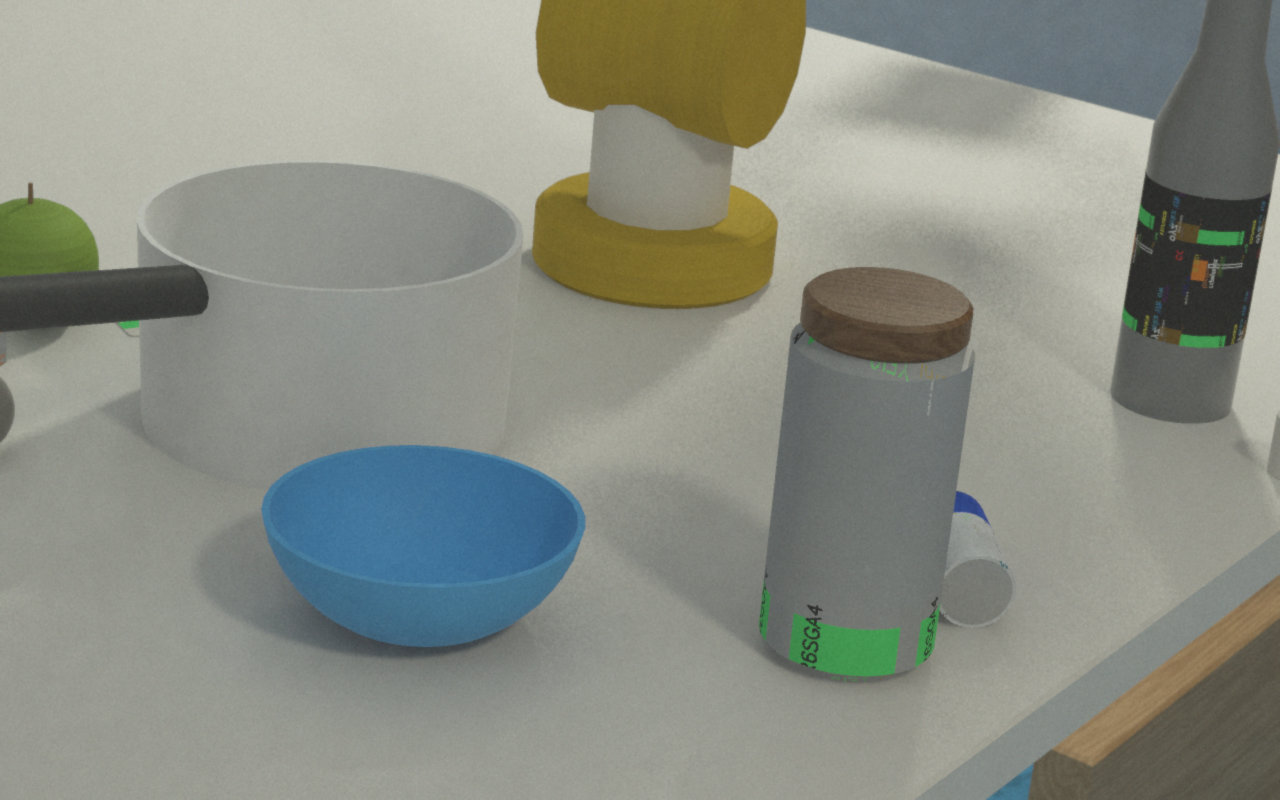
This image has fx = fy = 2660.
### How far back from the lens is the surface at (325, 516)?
42.1 inches

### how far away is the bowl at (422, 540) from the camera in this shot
42.7 inches

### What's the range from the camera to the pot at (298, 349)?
43.8 inches

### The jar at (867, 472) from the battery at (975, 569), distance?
4.0 inches

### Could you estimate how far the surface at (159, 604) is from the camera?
41.0 inches

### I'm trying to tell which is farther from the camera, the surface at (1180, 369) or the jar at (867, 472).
the surface at (1180, 369)

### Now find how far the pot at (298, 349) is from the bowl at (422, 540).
3.9 inches

